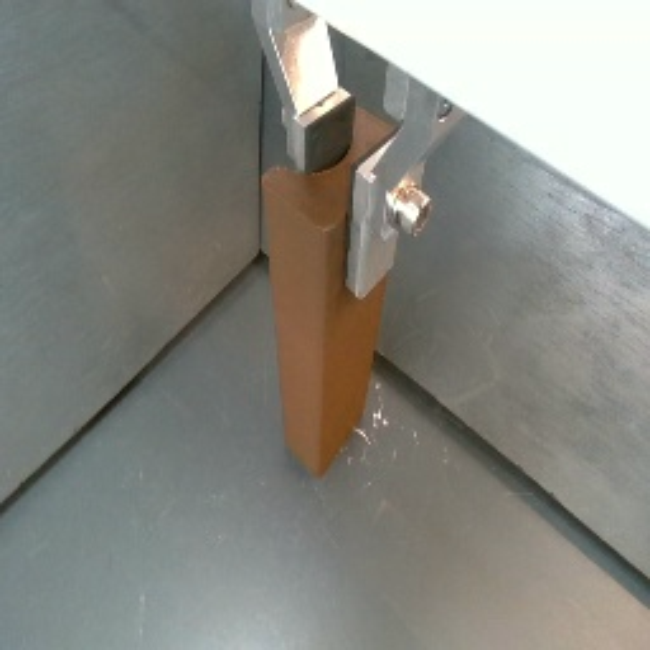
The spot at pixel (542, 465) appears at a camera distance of 224 mm.
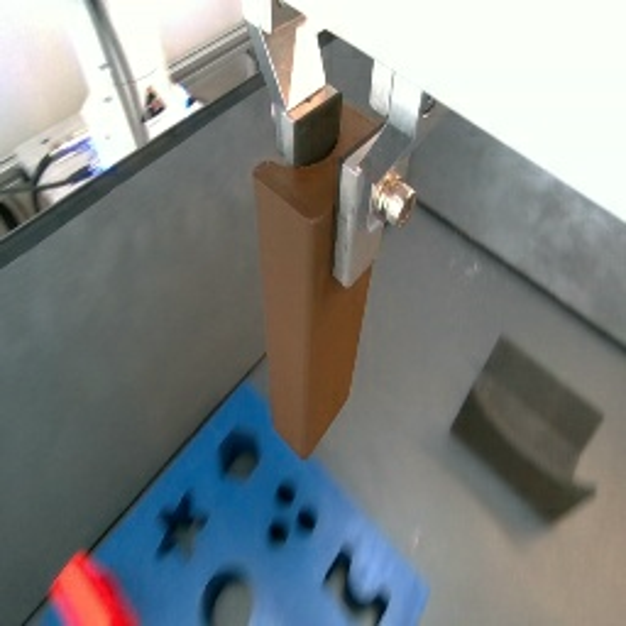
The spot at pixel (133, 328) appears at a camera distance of 392 mm.
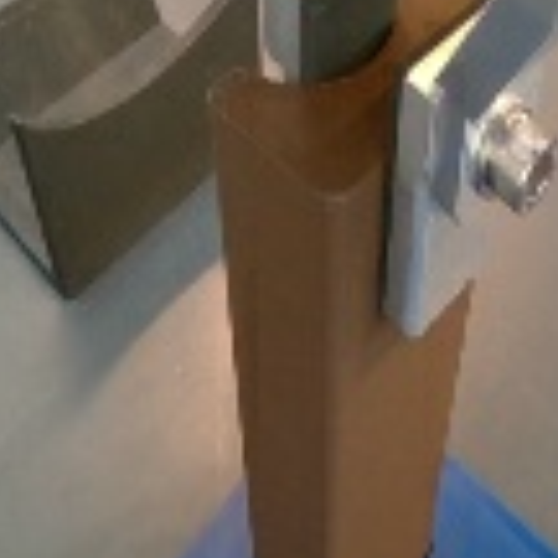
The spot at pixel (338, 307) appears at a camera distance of 141 mm.
